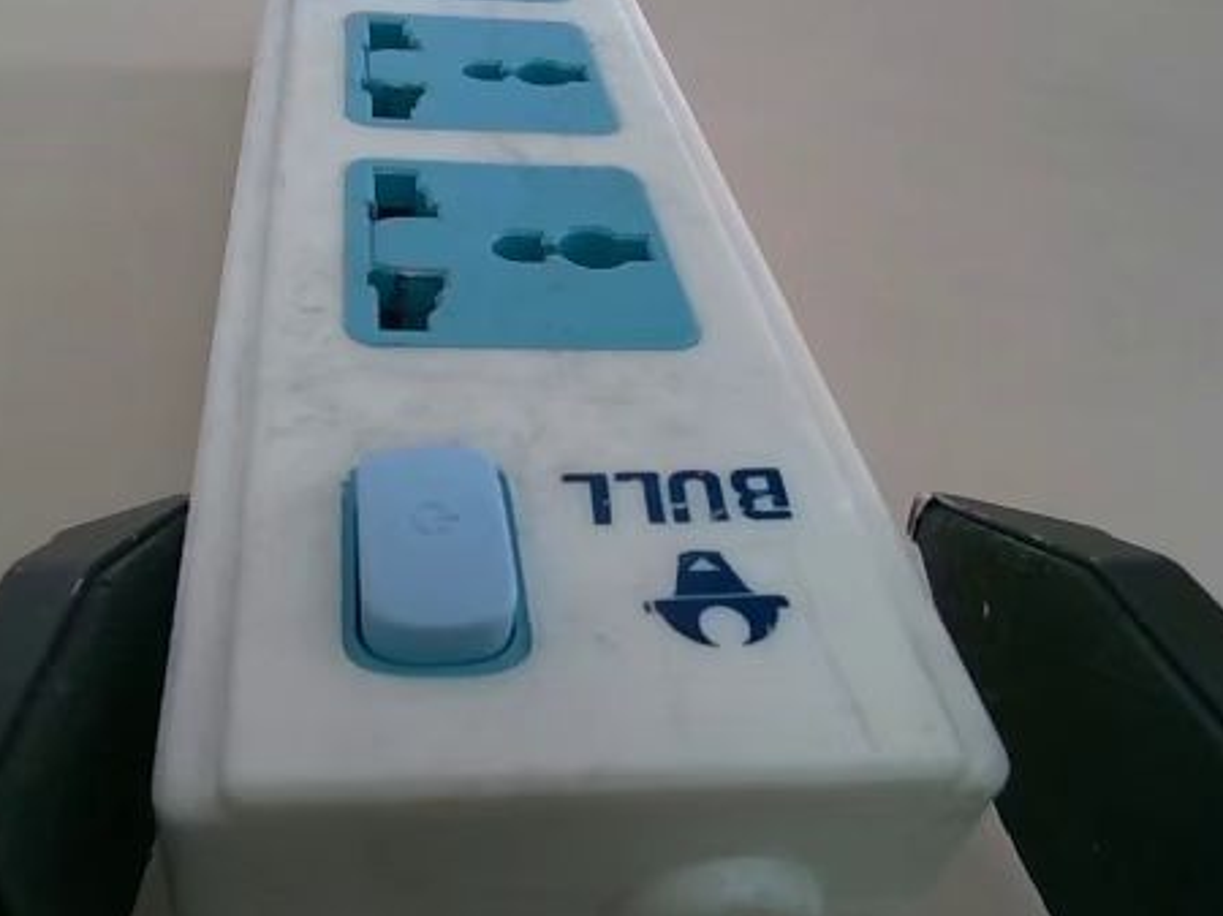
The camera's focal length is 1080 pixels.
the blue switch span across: 0.011 m
